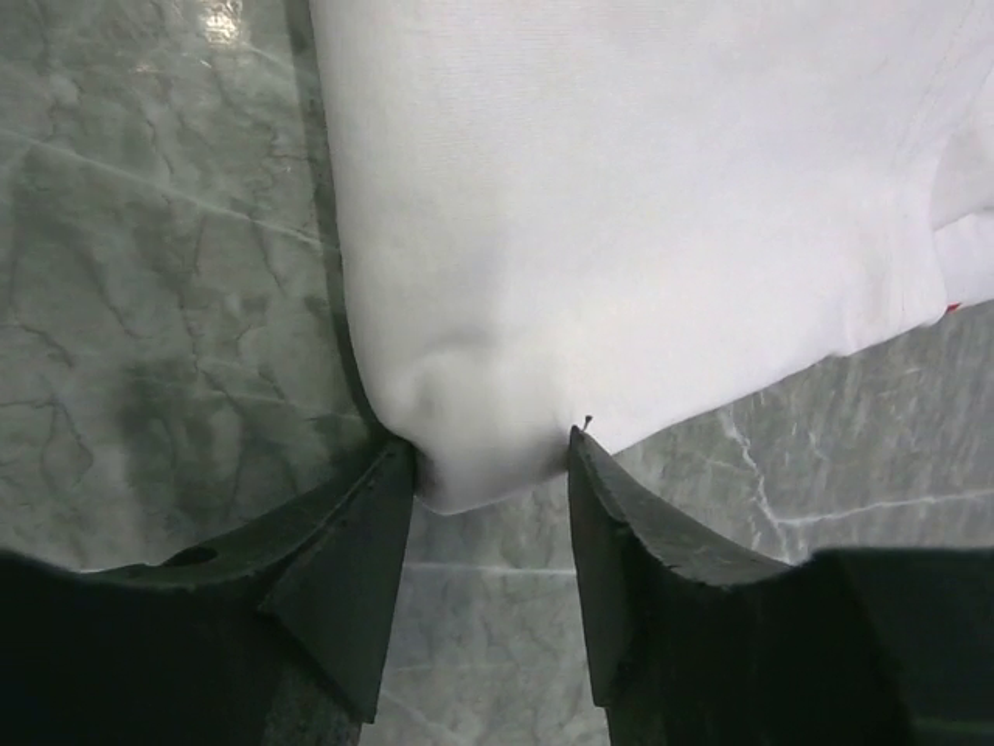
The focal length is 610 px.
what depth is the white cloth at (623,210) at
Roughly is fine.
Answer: 148 millimeters
